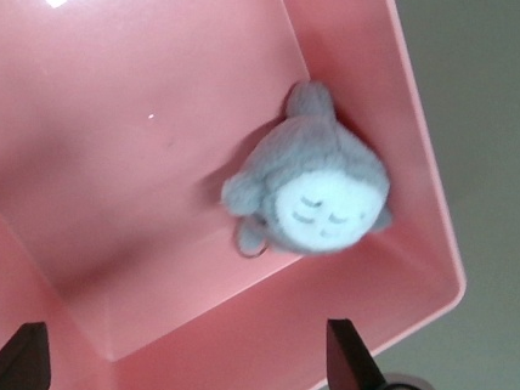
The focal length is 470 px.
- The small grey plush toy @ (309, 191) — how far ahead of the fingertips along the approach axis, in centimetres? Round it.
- 10 cm
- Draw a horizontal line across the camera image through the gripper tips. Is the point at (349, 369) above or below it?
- below
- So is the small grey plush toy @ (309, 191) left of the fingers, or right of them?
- right
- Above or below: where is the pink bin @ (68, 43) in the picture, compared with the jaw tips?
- above
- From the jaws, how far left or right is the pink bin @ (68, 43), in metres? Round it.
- left by 0.07 m
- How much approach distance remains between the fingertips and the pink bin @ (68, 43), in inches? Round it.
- 5 in
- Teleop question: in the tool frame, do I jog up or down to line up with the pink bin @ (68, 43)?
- up
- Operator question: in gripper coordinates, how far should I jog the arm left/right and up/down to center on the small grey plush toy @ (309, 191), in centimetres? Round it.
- right by 6 cm, then up by 3 cm
